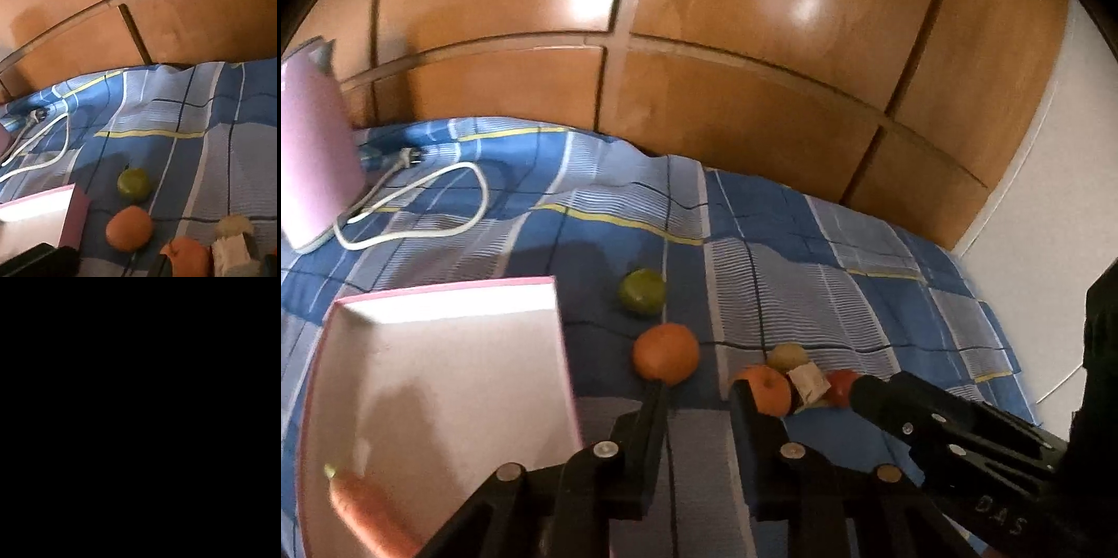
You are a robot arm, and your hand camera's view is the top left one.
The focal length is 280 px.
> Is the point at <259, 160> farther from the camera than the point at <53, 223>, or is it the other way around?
the point at <53, 223>
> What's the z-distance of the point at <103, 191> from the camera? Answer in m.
about 0.299 m
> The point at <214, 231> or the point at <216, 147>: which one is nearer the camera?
the point at <214, 231>
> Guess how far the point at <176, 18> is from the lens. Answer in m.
about 0.400 m
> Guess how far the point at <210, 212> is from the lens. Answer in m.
about 0.220 m
